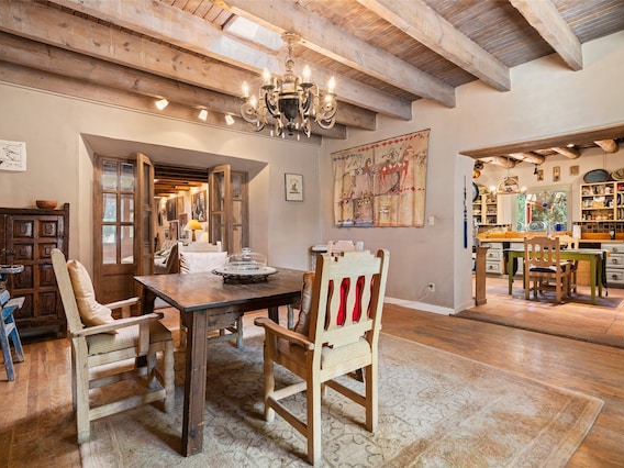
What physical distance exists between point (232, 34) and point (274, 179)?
2.55 m

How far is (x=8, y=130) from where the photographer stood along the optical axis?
3239 millimetres

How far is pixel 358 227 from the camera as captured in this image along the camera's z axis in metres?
5.29

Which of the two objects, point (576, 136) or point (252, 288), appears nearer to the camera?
point (252, 288)

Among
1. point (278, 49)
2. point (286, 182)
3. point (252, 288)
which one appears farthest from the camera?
point (286, 182)

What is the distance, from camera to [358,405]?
2.02 meters

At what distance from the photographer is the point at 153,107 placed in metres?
4.04

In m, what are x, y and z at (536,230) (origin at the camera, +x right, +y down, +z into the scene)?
(5.49, -0.09, 8.04)

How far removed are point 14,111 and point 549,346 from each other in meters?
5.62

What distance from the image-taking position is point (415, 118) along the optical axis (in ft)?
14.9

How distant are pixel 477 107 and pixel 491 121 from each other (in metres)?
0.27

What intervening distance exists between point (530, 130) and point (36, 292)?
5264 millimetres

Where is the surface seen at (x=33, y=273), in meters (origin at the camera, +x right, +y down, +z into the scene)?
(-2.66, 0.37, 3.14)

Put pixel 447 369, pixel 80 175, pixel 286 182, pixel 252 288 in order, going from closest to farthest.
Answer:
pixel 252 288 < pixel 447 369 < pixel 80 175 < pixel 286 182

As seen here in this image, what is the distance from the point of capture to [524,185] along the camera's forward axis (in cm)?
811

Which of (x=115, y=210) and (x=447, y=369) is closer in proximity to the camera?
(x=447, y=369)

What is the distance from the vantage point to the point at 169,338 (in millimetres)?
1926

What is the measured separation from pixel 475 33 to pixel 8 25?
12.3ft

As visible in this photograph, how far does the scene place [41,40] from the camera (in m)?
2.52

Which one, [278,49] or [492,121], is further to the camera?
[492,121]

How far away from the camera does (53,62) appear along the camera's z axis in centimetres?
300

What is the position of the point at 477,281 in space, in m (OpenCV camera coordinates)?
(2.34, 0.68, 4.65)

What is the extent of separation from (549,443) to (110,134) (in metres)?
4.67
